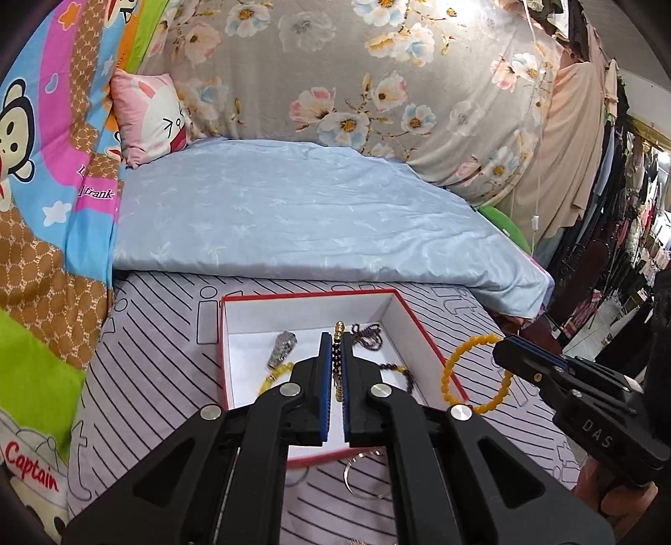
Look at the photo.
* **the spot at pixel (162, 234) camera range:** 36.4 cm.
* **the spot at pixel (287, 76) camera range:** 77.7 cm.
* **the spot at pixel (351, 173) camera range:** 89.8 cm.
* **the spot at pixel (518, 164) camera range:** 97.6 cm.
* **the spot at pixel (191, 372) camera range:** 24.3 cm.
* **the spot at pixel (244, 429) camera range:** 6.2 cm.
